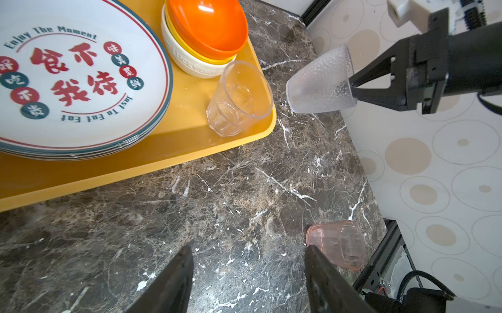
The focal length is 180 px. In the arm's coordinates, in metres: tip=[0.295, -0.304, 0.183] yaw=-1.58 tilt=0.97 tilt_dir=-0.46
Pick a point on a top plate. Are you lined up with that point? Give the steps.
Top plate: at (86, 78)
Going straight down, the gripper lands at: (176, 241)
Gap right in the picture ≈ -0.128 m
Gap up in the picture ≈ 0.164 m
Picture right, in the arm's axes = (cos(yaw), sin(yaw)) = (cos(-1.58), sin(-1.58)) = (-0.009, -1.000)
Picture up, in the arm's axes = (-sin(yaw), cos(yaw)) = (1.000, -0.009)
Move = gap right × picture right + gap up × picture up = -0.128 × (-0.009, -1.000) + 0.164 × (1.000, -0.009) = (0.165, 0.127) m
New position = tip + move = (0.295, -0.304) + (0.165, 0.127) = (0.460, -0.177) m
Distance to move = √(0.165² + 0.127²) = 0.208 m
Lined up (within 0.02 m)? 0.208 ≥ 0.02, so no
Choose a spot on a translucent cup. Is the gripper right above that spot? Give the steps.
Translucent cup: at (337, 238)
Going straight down, the gripper lands at: (176, 241)
Gap right in the picture ≈ 0.239 m
Gap up in the picture ≈ -0.001 m
Picture right, in the arm's axes = (cos(yaw), sin(yaw)) = (cos(-1.58), sin(-1.58)) = (-0.009, -1.000)
Picture up, in the arm's axes = (-sin(yaw), cos(yaw)) = (1.000, -0.009)
Move = gap right × picture right + gap up × picture up = 0.239 × (-0.009, -1.000) + (-0.001) × (1.000, -0.009) = (-0.003, -0.239) m
New position = tip + move = (0.295, -0.304) + (-0.003, -0.239) = (0.292, -0.543) m
Distance to move = √((-0.003)² + (-0.239)²) = 0.239 m
Lined up (within 0.02 m)? 0.239 ≥ 0.02, so no
